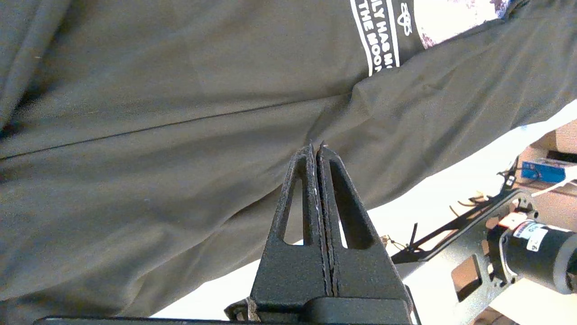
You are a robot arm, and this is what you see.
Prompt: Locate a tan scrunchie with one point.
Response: The camera can't see the tan scrunchie from here.

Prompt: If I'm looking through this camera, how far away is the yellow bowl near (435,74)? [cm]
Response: I can't spot any yellow bowl.

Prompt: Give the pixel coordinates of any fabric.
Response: (180,113)

